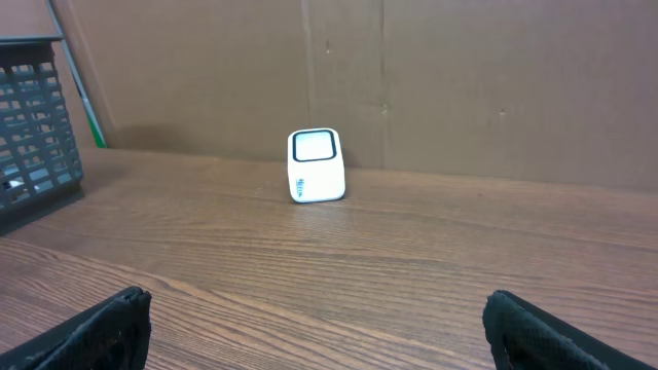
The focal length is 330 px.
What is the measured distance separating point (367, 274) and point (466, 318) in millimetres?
110

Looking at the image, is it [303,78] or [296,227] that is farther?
[303,78]

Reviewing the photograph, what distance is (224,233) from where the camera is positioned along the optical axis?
0.479 metres

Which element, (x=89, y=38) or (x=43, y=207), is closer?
(x=43, y=207)

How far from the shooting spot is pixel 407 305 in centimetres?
33.3

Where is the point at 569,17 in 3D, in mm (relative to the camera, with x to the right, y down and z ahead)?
(332, -226, 451)

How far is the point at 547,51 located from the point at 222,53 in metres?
0.577

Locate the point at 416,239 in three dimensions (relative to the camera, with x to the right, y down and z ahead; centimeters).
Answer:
(11.7, 7.3, 43.1)

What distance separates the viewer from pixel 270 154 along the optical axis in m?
0.744

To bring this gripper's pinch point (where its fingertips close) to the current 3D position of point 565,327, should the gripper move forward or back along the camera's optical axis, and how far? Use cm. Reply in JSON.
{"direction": "back", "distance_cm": 2.4}

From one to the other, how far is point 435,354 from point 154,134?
2.807 feet

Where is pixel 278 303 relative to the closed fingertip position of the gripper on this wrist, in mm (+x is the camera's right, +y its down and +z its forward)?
(-50, 91, 255)

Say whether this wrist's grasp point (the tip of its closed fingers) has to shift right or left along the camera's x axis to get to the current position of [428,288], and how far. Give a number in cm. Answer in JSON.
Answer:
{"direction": "right", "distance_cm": 10.8}

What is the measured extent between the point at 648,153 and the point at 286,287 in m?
0.544

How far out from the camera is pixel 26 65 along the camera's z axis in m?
0.505

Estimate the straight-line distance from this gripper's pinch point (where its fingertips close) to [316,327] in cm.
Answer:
24.6

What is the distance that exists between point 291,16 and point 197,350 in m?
0.539

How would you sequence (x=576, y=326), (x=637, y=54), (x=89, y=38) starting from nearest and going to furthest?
(x=576, y=326) < (x=637, y=54) < (x=89, y=38)

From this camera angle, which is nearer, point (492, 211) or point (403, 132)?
point (492, 211)

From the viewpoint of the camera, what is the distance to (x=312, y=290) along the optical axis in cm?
36.3

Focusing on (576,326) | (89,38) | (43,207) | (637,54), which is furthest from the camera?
(89,38)

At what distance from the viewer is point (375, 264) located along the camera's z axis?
39.4cm

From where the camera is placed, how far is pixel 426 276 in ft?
1.207

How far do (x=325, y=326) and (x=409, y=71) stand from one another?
427mm

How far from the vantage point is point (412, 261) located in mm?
393

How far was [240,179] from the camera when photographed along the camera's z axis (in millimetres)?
657

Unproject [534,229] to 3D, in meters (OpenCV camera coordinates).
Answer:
(0.272, 0.060, 0.432)
